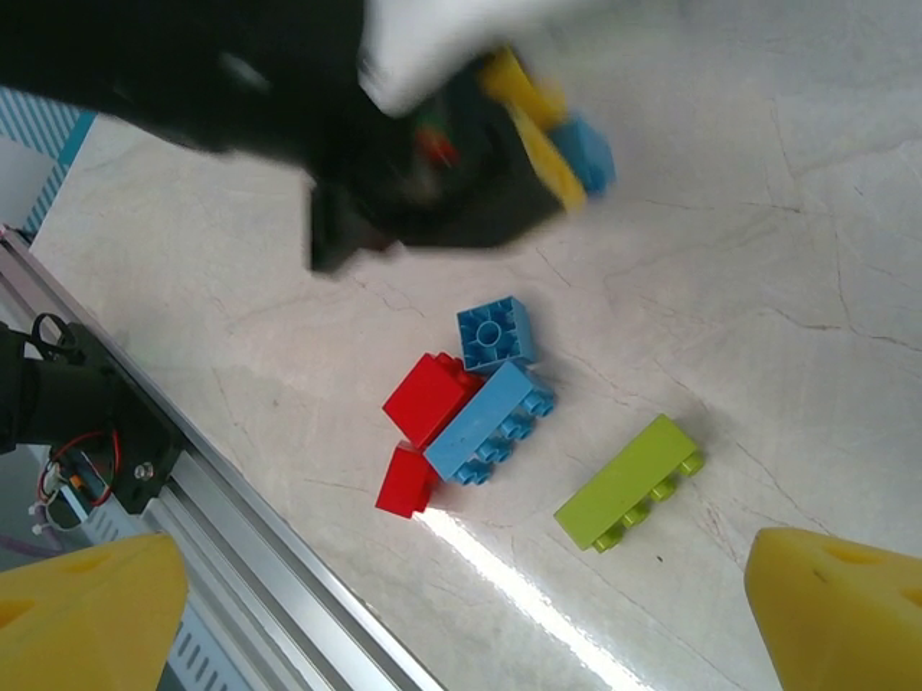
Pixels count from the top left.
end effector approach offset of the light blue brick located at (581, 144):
16.0 cm
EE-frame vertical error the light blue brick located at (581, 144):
up 4.7 cm
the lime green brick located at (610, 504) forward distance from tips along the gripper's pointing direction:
11.2 cm
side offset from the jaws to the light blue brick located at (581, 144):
right 4.6 cm
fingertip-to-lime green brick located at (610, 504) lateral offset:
right 6.2 cm
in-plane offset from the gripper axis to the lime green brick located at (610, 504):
right 6.2 cm; down 8.7 cm
